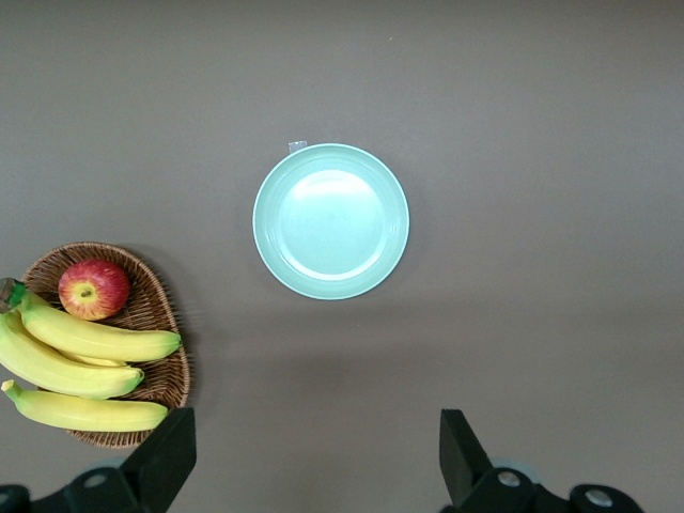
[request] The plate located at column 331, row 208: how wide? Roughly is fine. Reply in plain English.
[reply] Best guess: 20 cm.
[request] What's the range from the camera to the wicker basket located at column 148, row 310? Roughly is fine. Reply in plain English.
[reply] The wicker basket located at column 148, row 310 sits about 55 cm away.
